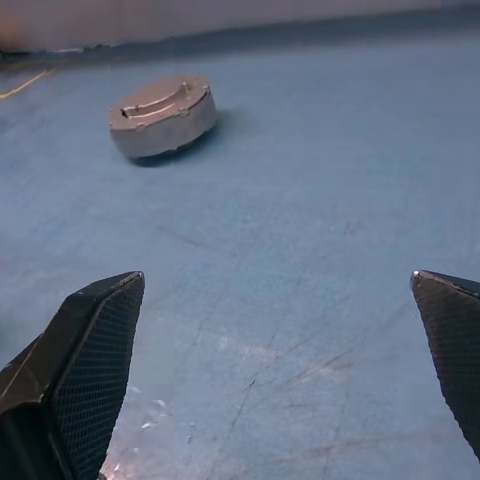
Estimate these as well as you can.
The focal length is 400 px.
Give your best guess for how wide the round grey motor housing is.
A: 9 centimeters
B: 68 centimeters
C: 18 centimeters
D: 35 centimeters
A
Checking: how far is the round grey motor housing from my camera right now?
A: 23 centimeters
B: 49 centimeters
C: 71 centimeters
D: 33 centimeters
D
